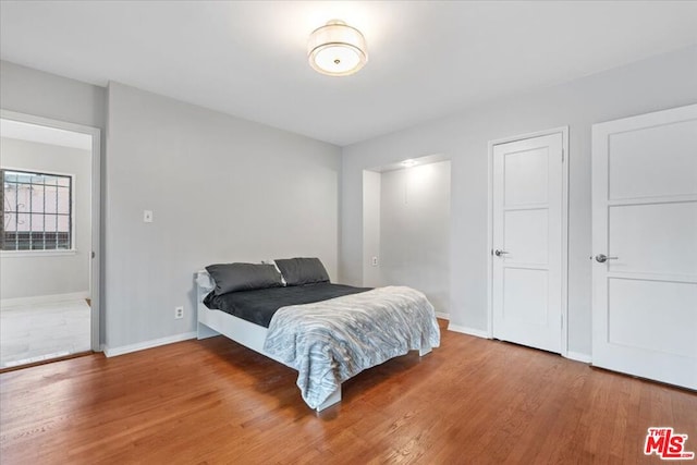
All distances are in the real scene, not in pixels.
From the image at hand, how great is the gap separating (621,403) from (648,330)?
0.72 m

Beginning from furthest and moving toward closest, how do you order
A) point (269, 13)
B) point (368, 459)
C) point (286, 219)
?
point (286, 219) → point (269, 13) → point (368, 459)

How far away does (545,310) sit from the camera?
3088mm

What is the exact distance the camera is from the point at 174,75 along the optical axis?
9.50 ft

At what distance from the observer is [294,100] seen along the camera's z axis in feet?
11.2

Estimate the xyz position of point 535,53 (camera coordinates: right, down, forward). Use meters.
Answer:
(1.47, -1.40, 2.52)

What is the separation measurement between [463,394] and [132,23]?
135 inches

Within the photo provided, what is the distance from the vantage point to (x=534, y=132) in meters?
3.15

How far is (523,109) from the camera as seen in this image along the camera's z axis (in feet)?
10.6

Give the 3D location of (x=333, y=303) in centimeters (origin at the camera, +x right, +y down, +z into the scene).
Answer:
(-12, 58, 265)

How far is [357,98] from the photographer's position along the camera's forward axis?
11.0ft

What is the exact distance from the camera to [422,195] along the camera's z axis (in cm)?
470

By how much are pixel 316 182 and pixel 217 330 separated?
2510mm

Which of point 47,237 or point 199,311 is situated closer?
point 199,311

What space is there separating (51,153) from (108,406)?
5193 mm

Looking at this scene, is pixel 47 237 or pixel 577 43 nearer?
pixel 577 43

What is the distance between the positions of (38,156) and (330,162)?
4.69m

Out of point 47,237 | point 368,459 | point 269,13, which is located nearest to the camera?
point 368,459

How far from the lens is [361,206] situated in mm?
4910

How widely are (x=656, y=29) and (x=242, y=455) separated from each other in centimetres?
373

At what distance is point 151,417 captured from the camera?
198 centimetres

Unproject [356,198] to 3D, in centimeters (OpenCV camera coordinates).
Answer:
(13, -52, 496)

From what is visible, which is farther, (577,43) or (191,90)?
(191,90)
